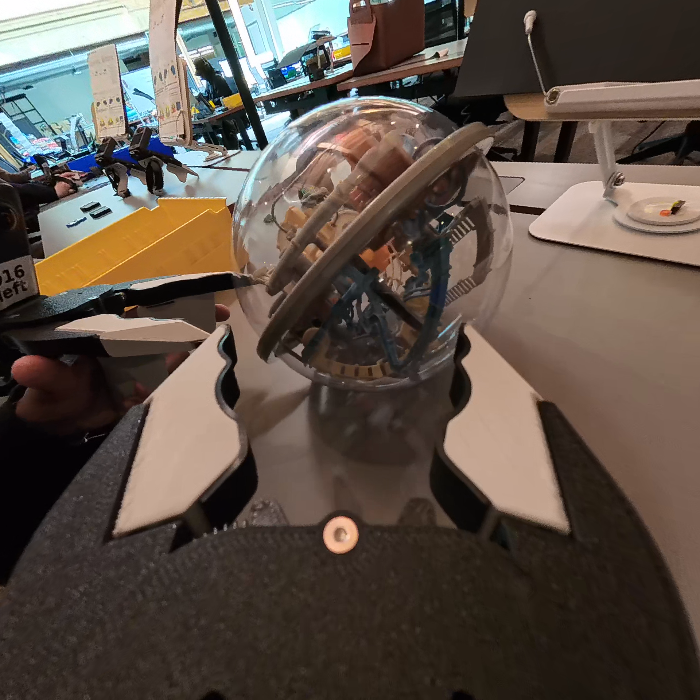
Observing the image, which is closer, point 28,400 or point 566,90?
point 28,400

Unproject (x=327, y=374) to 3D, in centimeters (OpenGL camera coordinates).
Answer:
(-1.3, -1.4, -16.6)

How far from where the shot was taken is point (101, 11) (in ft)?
13.67

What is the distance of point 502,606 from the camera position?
44 millimetres

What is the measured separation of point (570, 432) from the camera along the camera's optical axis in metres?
0.08

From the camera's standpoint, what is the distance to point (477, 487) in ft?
0.21

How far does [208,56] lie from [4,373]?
673.8 cm

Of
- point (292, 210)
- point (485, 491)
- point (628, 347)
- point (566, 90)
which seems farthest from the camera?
point (566, 90)

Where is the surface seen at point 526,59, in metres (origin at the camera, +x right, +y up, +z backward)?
(0.178, 0.293, -0.296)

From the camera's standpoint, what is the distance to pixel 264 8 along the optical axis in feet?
15.72

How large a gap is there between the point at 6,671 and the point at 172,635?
23 millimetres

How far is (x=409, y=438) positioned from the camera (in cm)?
23.1

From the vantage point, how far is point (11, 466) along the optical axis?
9.48 inches

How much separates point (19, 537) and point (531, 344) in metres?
0.47

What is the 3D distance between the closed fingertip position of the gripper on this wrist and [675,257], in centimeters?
35.1

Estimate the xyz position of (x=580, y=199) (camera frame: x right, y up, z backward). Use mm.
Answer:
(310, 202, -395)

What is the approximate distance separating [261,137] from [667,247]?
1650mm

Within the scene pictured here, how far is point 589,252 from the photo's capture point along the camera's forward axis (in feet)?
1.07

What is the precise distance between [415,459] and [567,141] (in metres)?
2.09

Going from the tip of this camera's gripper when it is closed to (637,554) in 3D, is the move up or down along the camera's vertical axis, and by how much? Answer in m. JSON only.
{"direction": "down", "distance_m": 0.052}

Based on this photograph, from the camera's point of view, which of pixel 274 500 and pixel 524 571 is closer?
pixel 524 571

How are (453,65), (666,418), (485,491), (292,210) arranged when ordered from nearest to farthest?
(485,491) → (292,210) → (666,418) → (453,65)

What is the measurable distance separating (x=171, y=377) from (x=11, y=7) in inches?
281.63

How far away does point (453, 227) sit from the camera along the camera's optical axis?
0.14 meters

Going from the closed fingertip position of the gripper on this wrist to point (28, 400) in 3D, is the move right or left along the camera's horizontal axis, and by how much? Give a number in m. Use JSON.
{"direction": "left", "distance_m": 0.234}

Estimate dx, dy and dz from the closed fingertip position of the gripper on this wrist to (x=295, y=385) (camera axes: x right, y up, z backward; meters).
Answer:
(-0.055, -0.051, -0.143)

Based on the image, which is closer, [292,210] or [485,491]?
[485,491]
